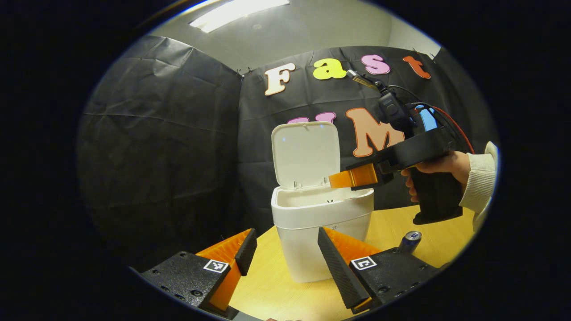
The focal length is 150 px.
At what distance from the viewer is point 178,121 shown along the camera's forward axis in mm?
501

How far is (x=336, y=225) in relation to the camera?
0.669 ft

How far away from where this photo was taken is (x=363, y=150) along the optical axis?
652 millimetres

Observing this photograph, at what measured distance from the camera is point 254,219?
1.03 meters

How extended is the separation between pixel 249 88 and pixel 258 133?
0.47 m

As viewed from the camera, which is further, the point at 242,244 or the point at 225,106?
the point at 225,106

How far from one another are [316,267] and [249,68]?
59.70 inches

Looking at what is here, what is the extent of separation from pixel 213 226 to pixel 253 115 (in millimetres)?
872

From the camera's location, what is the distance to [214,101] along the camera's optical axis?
2.401ft

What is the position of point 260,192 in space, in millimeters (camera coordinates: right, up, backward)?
(-179, -248, -962)

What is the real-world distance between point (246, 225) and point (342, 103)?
114.6 centimetres

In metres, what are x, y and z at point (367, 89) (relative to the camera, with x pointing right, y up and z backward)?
(0.465, 0.466, -0.602)

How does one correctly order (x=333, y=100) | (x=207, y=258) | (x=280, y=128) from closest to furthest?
(x=207, y=258), (x=280, y=128), (x=333, y=100)

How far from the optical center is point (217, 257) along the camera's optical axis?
7.3 centimetres

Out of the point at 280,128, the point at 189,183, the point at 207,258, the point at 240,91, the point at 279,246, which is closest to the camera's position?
the point at 207,258

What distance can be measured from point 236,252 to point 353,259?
9.1cm

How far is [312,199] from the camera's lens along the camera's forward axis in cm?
36.7

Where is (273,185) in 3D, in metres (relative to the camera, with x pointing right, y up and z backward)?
(-0.079, -0.177, -0.908)

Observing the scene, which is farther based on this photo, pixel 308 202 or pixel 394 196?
pixel 394 196

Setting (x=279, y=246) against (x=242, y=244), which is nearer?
(x=242, y=244)

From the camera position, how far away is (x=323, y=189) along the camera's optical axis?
0.36 m

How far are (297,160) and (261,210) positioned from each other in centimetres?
77.2

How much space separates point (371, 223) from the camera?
1.533ft
